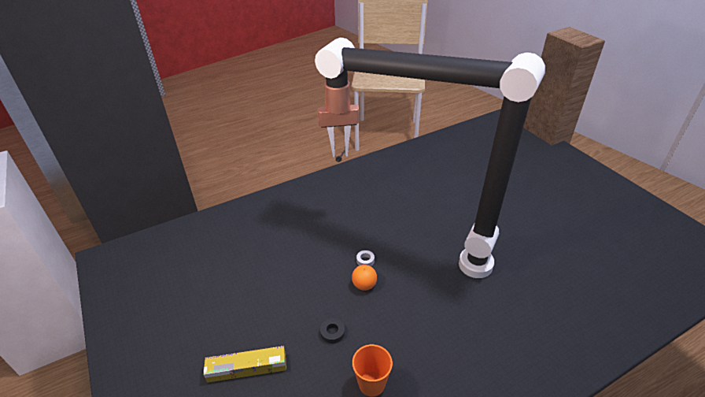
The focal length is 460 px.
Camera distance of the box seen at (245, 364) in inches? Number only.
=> 44.0
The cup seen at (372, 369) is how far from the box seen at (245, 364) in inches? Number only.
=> 12.3
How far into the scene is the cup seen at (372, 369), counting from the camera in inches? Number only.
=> 44.5
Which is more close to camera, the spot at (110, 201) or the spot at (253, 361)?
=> spot at (253, 361)
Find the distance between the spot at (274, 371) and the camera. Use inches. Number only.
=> 44.9
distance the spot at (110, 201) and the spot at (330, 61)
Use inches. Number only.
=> 50.1
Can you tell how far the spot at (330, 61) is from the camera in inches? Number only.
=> 45.5
